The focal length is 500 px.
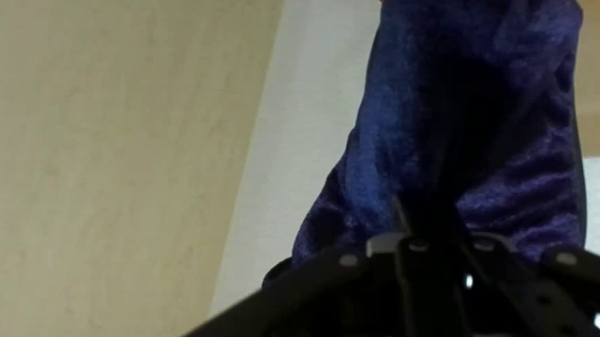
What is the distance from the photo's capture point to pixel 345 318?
0.390ft

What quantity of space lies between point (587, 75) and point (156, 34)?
2.099ft

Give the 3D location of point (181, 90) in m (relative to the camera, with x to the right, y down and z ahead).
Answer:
(-0.198, -0.132, 0.867)

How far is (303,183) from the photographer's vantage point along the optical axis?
853 mm

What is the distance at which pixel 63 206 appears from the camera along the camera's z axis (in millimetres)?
735

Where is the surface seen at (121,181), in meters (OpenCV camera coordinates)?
(-0.274, 0.021, 0.796)

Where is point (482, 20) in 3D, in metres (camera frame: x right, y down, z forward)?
(0.054, -0.044, 0.145)

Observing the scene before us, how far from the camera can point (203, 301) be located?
0.914 metres

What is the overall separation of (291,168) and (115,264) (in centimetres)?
32.1

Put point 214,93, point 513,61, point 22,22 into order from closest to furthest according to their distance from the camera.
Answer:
1. point 513,61
2. point 22,22
3. point 214,93

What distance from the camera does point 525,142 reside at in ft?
0.510

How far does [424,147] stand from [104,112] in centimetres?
71.0

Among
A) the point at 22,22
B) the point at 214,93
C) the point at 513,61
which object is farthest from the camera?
the point at 214,93

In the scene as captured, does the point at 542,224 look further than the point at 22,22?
No

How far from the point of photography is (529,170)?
0.155m

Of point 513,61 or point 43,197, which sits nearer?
point 513,61

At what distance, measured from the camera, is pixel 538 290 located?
0.322ft

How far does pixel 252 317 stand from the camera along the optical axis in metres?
0.100

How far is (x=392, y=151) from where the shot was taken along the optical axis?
6.21 inches

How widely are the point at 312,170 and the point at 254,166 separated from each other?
5.88 inches

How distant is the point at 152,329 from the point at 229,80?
0.454 meters

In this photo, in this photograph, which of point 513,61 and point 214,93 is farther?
point 214,93

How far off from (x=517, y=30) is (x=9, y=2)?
71.8cm
